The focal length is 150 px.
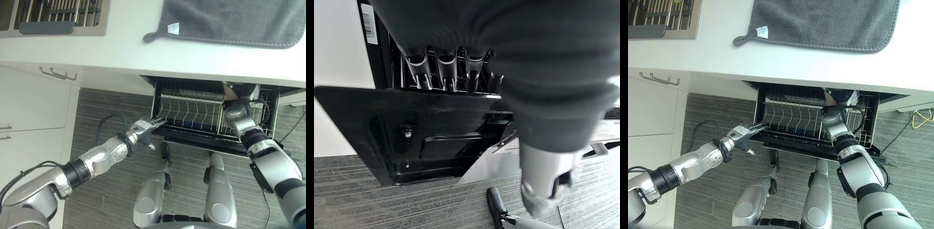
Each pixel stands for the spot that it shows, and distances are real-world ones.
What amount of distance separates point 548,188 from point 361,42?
339 millimetres

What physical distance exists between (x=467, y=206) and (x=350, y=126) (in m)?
0.708

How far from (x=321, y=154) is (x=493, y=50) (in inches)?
30.26

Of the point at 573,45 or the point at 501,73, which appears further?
the point at 501,73

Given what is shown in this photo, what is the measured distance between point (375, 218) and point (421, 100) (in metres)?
0.682

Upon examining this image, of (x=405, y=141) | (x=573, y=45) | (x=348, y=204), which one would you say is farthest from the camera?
(x=348, y=204)

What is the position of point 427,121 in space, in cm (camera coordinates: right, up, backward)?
(-3.5, 0.1, -12.4)

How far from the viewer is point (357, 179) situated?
0.588 metres

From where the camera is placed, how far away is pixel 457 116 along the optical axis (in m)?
0.124

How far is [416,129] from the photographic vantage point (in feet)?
0.432

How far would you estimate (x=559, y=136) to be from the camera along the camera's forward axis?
0.064 m

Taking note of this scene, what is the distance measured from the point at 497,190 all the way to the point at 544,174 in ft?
2.479

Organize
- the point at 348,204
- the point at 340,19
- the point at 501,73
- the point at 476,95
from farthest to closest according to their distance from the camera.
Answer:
the point at 348,204 → the point at 340,19 → the point at 476,95 → the point at 501,73

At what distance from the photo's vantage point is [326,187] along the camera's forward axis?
54.3 centimetres

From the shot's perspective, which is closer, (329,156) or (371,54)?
(371,54)

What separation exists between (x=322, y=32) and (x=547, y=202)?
1.214 ft

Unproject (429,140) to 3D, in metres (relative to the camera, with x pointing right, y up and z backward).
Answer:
(-0.042, -0.018, -0.154)

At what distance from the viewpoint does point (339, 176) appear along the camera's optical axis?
0.569m

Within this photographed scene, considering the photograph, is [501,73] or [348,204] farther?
[348,204]

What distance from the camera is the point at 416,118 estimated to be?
117mm

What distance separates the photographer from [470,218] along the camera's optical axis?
673 millimetres

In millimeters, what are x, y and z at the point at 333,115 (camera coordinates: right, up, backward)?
(-85, 5, -93)

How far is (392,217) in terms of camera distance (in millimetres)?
585
